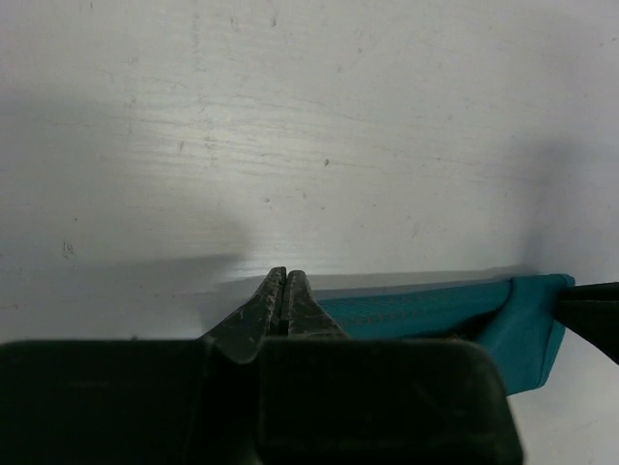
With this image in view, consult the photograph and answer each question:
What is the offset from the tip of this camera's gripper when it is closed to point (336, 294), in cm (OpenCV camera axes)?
(2.3, 1.3, 5.0)

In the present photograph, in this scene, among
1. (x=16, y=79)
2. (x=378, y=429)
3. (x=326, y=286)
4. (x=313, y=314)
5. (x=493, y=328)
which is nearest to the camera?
(x=378, y=429)

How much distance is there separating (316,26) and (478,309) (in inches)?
7.09

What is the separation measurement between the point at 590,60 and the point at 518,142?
0.284 ft

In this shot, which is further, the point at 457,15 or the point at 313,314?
the point at 457,15

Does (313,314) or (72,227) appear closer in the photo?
(313,314)

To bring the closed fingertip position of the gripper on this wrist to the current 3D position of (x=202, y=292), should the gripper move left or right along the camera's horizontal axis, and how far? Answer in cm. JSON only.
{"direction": "left", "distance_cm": 3.8}

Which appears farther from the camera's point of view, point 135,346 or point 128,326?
point 128,326

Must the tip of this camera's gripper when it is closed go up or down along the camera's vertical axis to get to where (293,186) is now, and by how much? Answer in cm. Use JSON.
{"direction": "up", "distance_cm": 4.0}

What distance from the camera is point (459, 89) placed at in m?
0.21

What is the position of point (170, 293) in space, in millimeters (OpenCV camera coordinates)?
(-55, 24, 159)

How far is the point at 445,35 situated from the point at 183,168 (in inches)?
6.03

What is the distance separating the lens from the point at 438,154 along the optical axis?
212 mm

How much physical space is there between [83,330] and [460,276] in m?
0.21

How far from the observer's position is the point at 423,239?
220 millimetres

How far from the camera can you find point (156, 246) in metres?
0.15

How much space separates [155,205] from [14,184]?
4.6 centimetres

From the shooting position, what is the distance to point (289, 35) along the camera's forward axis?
0.16m

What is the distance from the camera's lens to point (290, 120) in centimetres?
16.8

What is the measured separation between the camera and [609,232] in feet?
1.04

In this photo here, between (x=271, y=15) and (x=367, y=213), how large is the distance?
101mm

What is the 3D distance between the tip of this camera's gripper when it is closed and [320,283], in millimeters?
47

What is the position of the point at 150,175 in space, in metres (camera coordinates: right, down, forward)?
(-0.059, -0.023, 0.147)

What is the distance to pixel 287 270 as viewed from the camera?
18.3 cm

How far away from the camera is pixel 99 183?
139 mm

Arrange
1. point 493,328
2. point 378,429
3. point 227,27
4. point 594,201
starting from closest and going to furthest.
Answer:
1. point 378,429
2. point 227,27
3. point 493,328
4. point 594,201

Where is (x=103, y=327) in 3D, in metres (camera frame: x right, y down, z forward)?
(-0.079, 0.036, 0.149)
